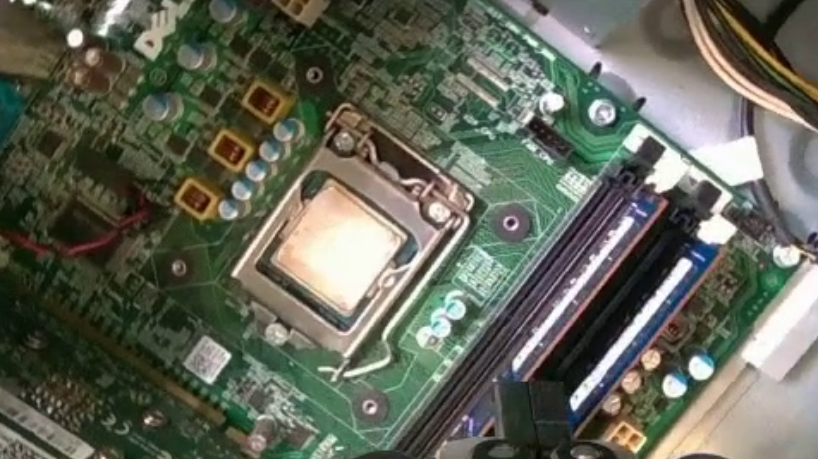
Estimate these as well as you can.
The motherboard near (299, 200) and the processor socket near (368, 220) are 2 cm apart.
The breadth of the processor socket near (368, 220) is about 5 cm.
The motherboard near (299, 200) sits 21 cm from the camera.
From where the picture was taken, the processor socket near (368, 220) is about 21 cm away.
